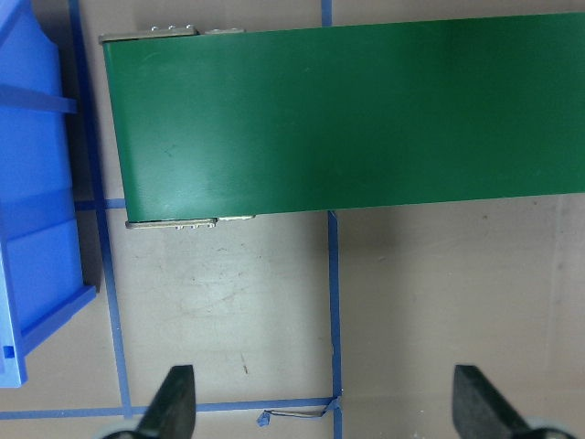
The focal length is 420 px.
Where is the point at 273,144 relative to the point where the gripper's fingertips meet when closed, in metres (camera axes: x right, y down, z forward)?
(-0.030, -0.123, 0.201)

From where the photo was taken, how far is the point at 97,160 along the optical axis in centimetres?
43.0

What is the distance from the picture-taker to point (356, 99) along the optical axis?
355 mm

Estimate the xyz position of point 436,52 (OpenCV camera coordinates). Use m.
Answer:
(0.116, -0.139, 0.349)

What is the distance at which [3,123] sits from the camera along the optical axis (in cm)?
31.9

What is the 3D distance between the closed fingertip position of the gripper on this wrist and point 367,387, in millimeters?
355

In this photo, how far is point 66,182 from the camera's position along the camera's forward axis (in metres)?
0.42

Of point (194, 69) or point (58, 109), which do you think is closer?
point (194, 69)

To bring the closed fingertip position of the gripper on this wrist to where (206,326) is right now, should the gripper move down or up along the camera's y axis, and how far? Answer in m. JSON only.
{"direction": "down", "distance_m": 0.059}

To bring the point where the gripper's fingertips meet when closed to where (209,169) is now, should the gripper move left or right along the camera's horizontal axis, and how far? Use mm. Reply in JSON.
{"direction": "left", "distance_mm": 85}

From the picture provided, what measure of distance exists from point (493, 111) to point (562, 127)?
0.208 ft

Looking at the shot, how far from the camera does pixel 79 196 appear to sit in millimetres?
436

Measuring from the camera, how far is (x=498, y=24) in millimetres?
345

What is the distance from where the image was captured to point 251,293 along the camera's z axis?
0.46 meters

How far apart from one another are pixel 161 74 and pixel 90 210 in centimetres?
17.5

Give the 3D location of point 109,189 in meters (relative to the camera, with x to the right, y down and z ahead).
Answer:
(-0.191, -0.032, 0.435)

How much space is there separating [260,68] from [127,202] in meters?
0.16

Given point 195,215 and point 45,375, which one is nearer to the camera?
point 195,215

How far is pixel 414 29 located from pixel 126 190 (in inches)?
10.87

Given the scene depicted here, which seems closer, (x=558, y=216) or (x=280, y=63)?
(x=280, y=63)

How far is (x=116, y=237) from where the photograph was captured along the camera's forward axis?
445 millimetres

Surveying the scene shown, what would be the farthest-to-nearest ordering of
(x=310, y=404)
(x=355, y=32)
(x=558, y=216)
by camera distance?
(x=310, y=404), (x=558, y=216), (x=355, y=32)

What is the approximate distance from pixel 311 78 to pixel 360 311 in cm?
25.2

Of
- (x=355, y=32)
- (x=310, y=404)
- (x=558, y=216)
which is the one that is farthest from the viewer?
(x=310, y=404)

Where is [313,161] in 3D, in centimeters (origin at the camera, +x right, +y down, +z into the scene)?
(1.6, -5.1, 36.4)

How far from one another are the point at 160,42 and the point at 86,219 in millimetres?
204

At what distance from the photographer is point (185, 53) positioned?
0.35m
